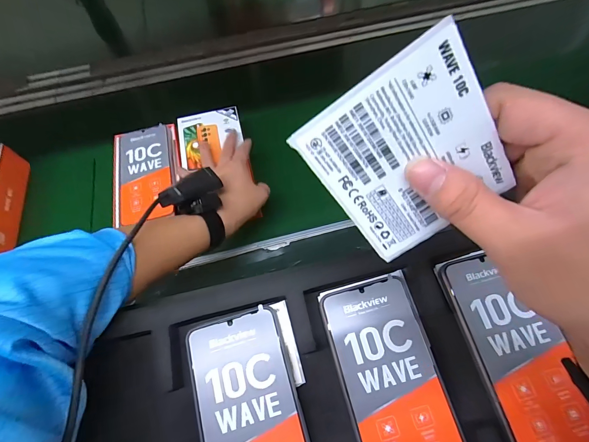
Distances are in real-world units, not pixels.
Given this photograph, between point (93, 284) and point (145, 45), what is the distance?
1310mm

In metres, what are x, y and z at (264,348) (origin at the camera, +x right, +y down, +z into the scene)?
(-0.025, 0.108, 0.262)

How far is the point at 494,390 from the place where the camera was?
238mm

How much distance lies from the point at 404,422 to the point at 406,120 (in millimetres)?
228

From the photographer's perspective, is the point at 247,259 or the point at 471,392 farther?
the point at 247,259

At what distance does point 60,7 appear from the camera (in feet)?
3.279

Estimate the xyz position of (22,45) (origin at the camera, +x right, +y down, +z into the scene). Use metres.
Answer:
(-0.845, -0.545, 1.052)

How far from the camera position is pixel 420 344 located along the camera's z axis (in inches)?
10.00

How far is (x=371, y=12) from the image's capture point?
0.725 m

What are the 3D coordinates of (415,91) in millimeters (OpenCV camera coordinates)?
(48, -51, 122)

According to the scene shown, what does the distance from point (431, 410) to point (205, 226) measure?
274 millimetres

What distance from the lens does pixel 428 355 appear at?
0.821 ft

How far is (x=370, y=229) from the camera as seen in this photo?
158 mm

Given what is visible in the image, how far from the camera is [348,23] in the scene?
682 mm

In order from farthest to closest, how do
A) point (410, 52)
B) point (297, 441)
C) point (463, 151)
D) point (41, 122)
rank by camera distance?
point (41, 122) > point (297, 441) > point (463, 151) > point (410, 52)

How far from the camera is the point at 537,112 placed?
4.61 inches

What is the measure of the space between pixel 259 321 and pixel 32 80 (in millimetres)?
752

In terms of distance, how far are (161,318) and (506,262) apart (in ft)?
0.832

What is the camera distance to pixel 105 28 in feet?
3.439

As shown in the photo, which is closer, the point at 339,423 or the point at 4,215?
the point at 339,423

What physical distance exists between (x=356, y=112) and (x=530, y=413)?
27.0 cm

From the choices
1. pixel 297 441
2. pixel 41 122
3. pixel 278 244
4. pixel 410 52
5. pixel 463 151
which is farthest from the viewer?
pixel 41 122

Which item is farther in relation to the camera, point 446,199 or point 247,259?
point 247,259
